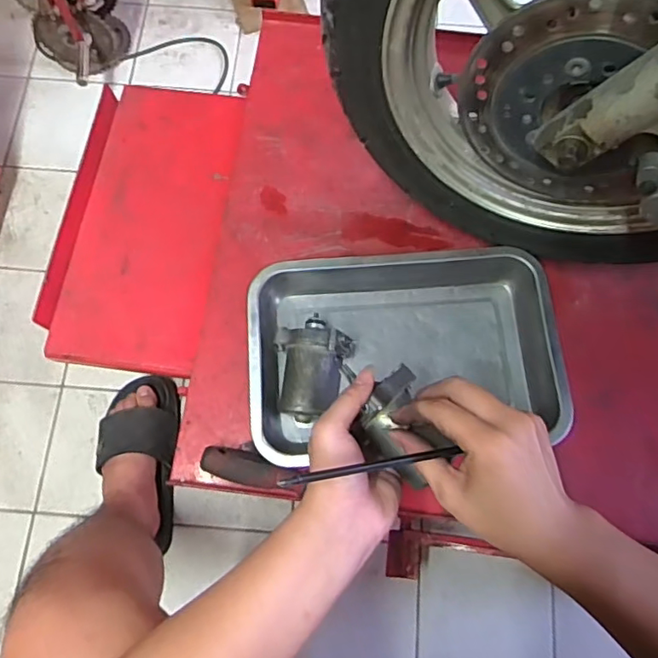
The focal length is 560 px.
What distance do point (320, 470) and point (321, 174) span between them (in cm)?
39.1

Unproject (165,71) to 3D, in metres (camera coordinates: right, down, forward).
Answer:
(-0.313, -0.494, 1.072)

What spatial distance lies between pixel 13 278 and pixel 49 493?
14.50 inches

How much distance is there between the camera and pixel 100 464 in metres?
0.834

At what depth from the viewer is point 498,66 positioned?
1.333 feet

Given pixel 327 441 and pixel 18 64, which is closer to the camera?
pixel 327 441

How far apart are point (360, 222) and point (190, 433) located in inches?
11.72

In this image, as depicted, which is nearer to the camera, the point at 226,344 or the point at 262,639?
the point at 262,639

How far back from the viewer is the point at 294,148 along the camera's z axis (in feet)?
2.206

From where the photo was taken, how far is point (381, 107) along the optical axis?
1.659ft

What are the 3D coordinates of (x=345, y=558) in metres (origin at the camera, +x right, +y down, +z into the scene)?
(0.011, 0.157, 0.382)

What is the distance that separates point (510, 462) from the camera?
13.95 inches

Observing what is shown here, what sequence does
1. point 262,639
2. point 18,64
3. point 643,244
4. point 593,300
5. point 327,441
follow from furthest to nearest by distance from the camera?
1. point 18,64
2. point 593,300
3. point 643,244
4. point 327,441
5. point 262,639

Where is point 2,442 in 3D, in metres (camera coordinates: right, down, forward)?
(-0.519, 0.181, 0.888)

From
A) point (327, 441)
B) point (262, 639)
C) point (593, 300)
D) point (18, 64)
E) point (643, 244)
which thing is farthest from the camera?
point (18, 64)

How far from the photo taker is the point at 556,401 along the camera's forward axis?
1.796 feet

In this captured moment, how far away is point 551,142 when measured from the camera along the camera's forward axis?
0.402 metres

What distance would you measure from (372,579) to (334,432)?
523 millimetres

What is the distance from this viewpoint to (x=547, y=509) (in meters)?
0.361

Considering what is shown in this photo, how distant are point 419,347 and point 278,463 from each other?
19.4 centimetres

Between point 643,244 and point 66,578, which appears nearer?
point 66,578

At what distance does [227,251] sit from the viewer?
24.95 inches

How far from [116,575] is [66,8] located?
89.9cm
